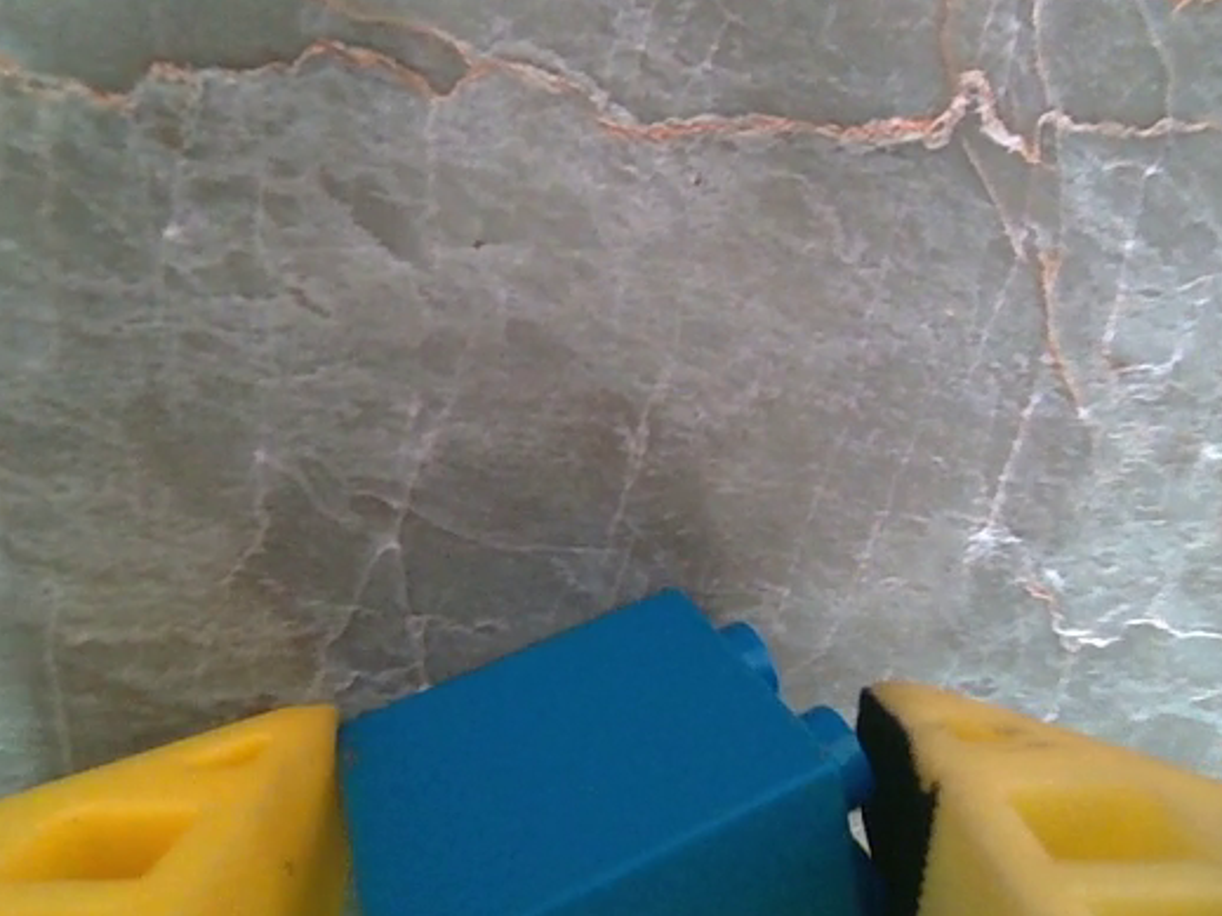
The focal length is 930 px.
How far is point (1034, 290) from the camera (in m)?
0.109
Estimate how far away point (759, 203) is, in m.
0.093
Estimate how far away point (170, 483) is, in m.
0.080
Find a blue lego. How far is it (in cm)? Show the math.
Pixel: (613, 790)
Endpoints: (342, 772), (867, 772)
Size in the image = 867 - 342 = 525 px
True size ≈ 4.5 cm
Distance = focal length · true size / size in the image = 930 · 4.5 / 525 = 8.0 cm
